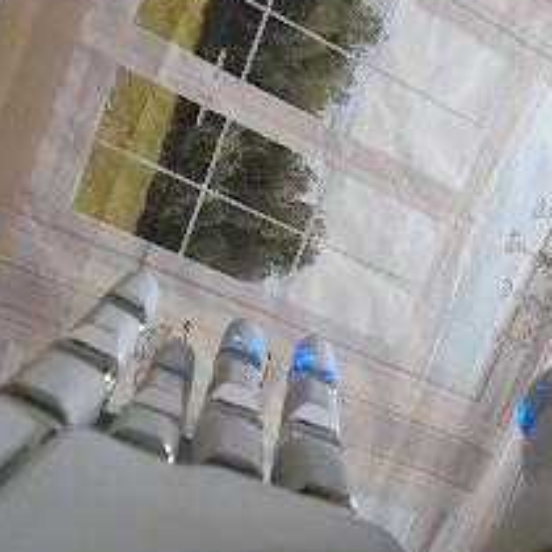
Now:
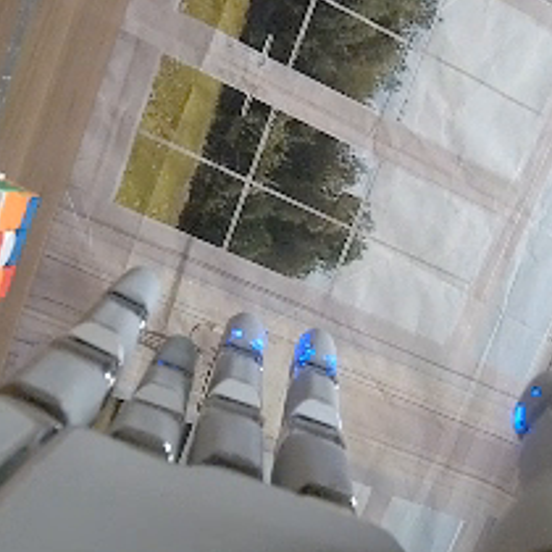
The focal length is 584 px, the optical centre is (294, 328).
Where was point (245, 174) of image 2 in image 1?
[201, 182]
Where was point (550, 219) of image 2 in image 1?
[492, 226]
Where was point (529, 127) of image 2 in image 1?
[471, 139]
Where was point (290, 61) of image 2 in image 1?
[243, 74]
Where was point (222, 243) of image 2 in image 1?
[178, 248]
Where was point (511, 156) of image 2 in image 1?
[455, 166]
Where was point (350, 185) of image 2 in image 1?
[303, 193]
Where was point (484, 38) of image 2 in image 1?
[428, 54]
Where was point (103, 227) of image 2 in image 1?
[60, 233]
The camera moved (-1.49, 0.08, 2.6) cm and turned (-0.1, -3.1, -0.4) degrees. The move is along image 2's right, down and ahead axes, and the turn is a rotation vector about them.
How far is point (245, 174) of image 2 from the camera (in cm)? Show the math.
In image 1: (201, 182)
Lens distortion: small, but non-square pixels can throw off triangulation
Estimated depth: about 64.4 cm
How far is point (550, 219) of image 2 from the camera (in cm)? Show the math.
In image 1: (492, 226)
Lens distortion: small, but non-square pixels can throw off triangulation
Estimated depth: about 70.3 cm
